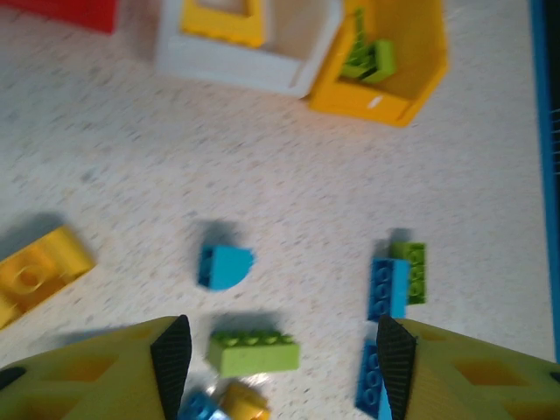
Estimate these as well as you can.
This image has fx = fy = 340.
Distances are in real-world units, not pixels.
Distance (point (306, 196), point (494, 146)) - 34.1 centimetres
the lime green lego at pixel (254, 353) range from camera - 24.2 centimetres
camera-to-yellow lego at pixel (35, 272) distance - 19.0 centimetres
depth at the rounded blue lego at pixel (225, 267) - 23.5 centimetres
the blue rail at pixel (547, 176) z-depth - 56.9 centimetres
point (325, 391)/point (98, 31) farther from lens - Point (325, 391)
